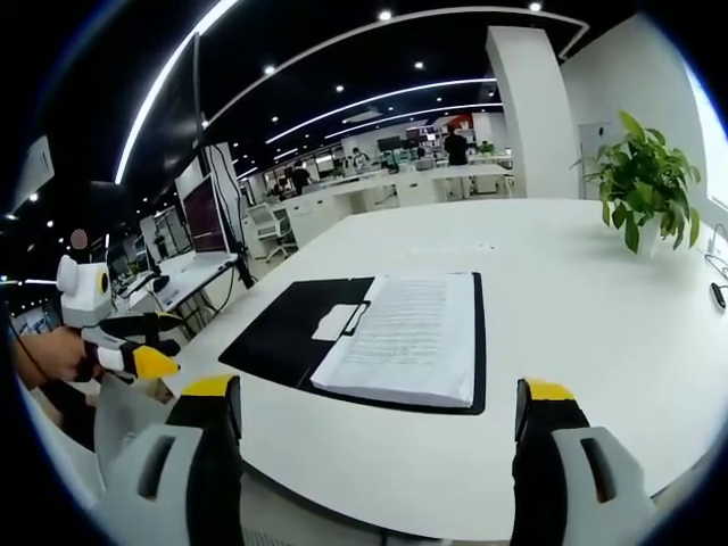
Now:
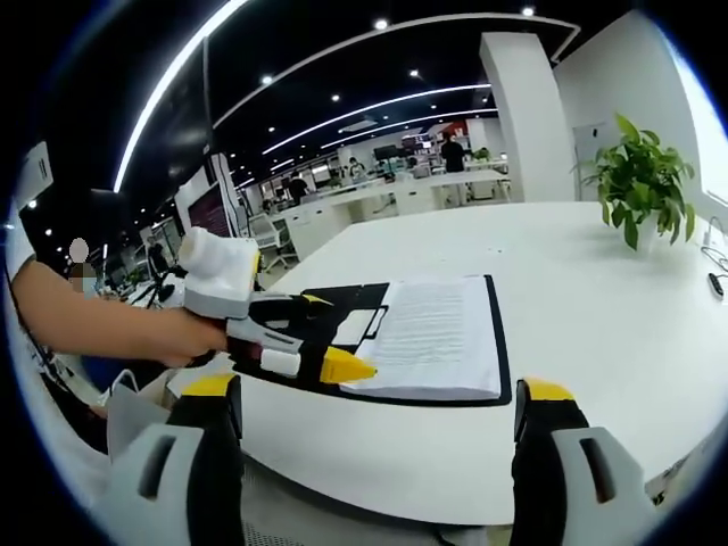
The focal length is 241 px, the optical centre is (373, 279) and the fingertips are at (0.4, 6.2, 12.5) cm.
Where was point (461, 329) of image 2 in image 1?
[438, 329]
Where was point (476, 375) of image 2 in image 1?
[446, 380]
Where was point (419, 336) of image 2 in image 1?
[394, 335]
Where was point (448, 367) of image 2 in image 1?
[418, 370]
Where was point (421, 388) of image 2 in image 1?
[388, 390]
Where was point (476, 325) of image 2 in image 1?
[455, 326]
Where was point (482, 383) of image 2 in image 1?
[452, 389]
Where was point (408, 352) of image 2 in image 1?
[382, 351]
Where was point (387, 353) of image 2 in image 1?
[361, 351]
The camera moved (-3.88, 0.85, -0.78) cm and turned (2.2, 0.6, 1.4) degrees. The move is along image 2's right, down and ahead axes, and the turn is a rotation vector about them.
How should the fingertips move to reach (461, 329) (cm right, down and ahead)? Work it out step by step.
In image 1: (438, 329)
Lens distortion: too large to triangulate
Estimated depth ≈ 34.7 cm
Right of the camera ≈ 13.5 cm
Down from the camera ≈ 7.7 cm
Offset = (right, down, depth) − fingertips = (13.5, 7.7, 34.7) − (0.4, 6.2, 12.5) = (13.1, 1.5, 22.2) cm
Is that point where the fingertips would close? no
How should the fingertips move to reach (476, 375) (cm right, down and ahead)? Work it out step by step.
In image 1: (446, 380)
Lens distortion: too large to triangulate
Estimated depth ≈ 25.9 cm
Right of the camera ≈ 12.6 cm
Down from the camera ≈ 11.8 cm
Offset = (right, down, depth) − fingertips = (12.6, 11.8, 25.9) − (0.4, 6.2, 12.5) = (12.2, 5.6, 13.4) cm
Is that point where the fingertips would close? no
